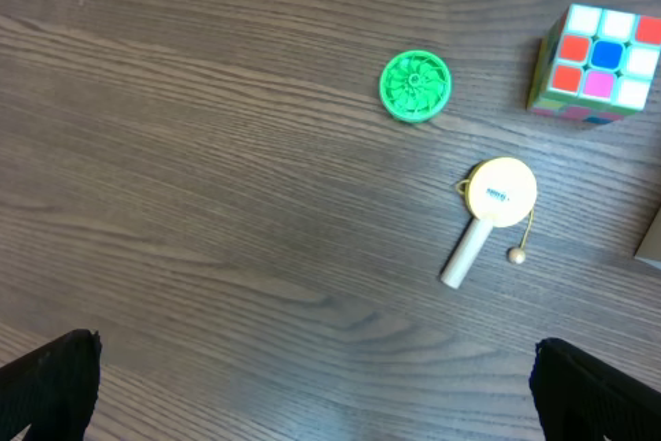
one word, left or right: which side of the paddle located at (490, 215) is the cube located at (602, 60) on in the picture?
Right
Relative to the gripper, is the disc located at (412, 85) positioned on the left or the right in this image?
Right
Given the disc located at (412, 85), is the paddle located at (490, 215) down or up from it in the picture?
Down
Relative to the photo, should the cube located at (602, 60) be pushed down or up so it arrives at the paddle located at (490, 215)?
Down
